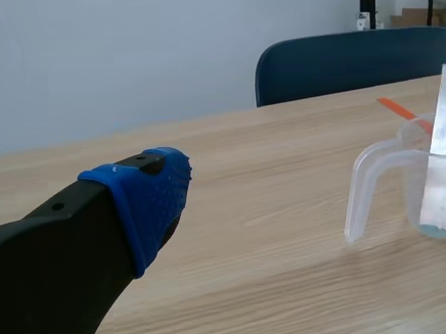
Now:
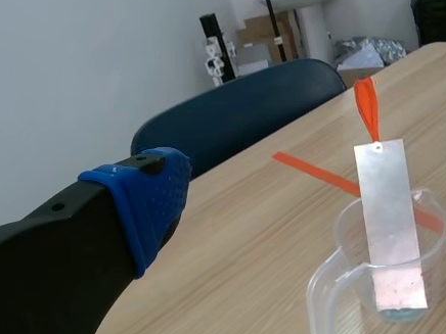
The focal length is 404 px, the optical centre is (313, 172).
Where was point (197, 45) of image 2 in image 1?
[349, 16]
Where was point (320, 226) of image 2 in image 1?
hidden
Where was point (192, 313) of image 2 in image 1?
[257, 181]
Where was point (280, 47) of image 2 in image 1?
hidden
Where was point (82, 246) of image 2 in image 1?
on the gripper
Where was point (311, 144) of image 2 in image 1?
[417, 99]
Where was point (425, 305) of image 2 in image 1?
out of view
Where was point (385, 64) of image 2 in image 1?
out of view
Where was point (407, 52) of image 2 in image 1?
out of view
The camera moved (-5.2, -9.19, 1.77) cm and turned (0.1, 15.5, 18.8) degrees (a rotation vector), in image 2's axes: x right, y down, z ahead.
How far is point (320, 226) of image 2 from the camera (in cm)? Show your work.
Same point in image 1: hidden, so can't triangulate
Estimated depth ≈ 47.7 cm
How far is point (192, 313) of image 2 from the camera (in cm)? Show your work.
Same point in image 1: (257, 181)
Lens distortion: small
Corrected for the turn = (257, 181) rotated by (-0.1, -15.5, -18.8) degrees = (147, 220)
Disparity in y = 220 - 313 = -93 px
Pixels from centre = 220 - 172 = 48 px
Depth = (focal length × move down - pixels from centre × move ahead) / disparity = (404 × (-9.19) - 48 × 1.77) / (-93) = (-3712.76 - 84.96) / (-93) = -3797.72 / (-93) = 40.8 cm
